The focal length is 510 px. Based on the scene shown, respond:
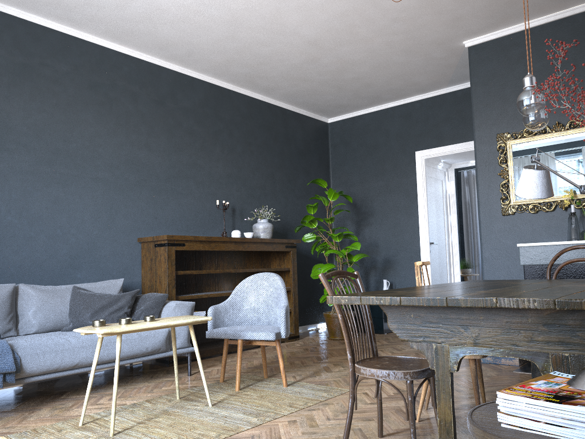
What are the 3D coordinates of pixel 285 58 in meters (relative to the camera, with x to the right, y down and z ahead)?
(-0.07, -1.75, 5.23)

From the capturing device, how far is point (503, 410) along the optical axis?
1.21m

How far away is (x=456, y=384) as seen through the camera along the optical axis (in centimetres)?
350

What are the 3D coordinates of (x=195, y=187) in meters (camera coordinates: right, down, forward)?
(-1.04, -0.43, 5.42)

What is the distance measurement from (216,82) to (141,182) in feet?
5.26

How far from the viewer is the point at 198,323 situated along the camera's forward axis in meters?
3.17

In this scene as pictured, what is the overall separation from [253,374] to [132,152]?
2.40m

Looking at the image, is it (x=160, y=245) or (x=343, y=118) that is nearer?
(x=160, y=245)

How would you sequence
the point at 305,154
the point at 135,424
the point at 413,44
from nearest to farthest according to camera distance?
1. the point at 135,424
2. the point at 413,44
3. the point at 305,154

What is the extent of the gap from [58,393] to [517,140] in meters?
4.33

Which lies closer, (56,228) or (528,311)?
(528,311)

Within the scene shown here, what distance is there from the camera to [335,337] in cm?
579

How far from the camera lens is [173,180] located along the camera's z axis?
5.20 metres

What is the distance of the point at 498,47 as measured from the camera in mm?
4797

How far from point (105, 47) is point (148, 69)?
465 millimetres

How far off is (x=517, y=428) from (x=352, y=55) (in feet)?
15.2

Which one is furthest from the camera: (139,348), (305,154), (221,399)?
(305,154)

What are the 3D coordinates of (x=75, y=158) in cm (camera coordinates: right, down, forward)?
(-189, -61, 441)

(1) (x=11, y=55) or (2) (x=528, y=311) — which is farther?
(1) (x=11, y=55)

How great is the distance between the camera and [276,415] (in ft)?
9.43

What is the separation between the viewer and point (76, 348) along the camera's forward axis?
335 centimetres

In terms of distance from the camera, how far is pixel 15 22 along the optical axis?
410 centimetres

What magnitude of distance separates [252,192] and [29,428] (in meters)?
3.75
